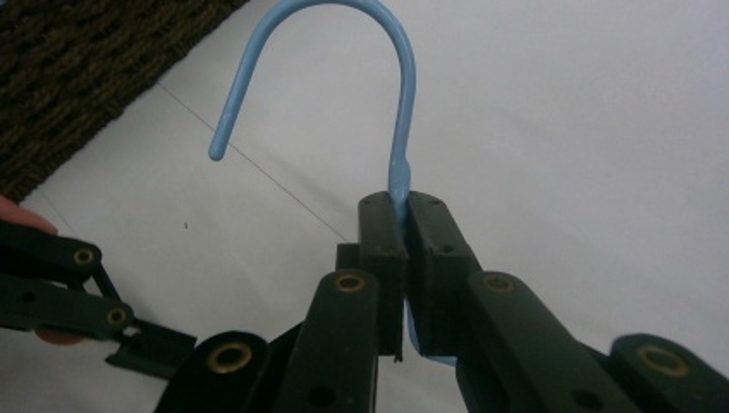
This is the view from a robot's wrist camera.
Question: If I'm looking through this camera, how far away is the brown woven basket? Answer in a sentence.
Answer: Seen from the camera, the brown woven basket lies at a depth of 19.6 centimetres.

